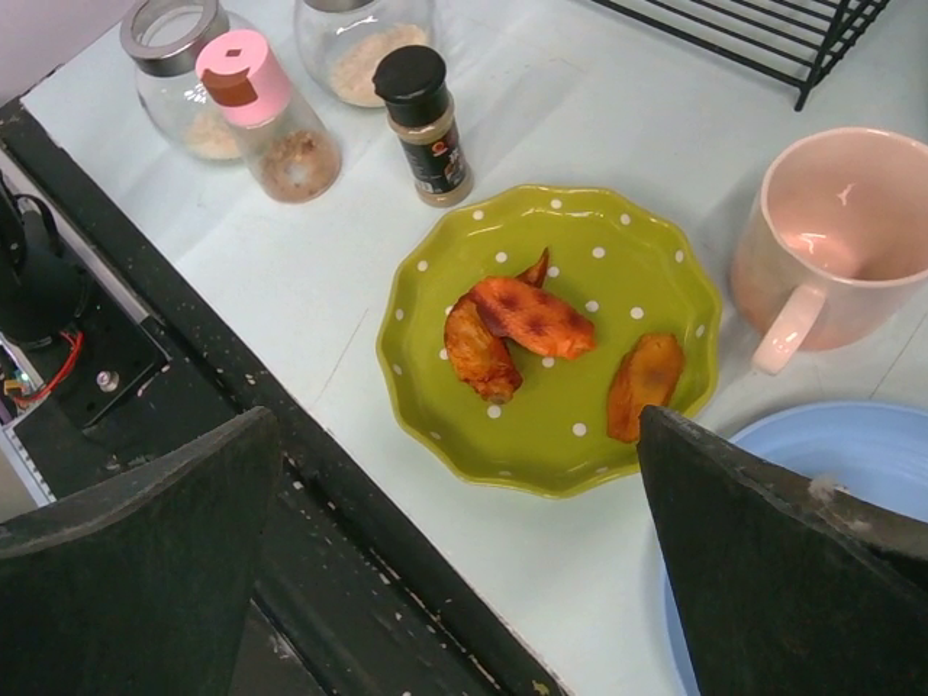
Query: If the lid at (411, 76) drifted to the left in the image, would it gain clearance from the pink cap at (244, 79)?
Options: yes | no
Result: no
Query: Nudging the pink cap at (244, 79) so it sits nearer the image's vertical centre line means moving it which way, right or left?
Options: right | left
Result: right
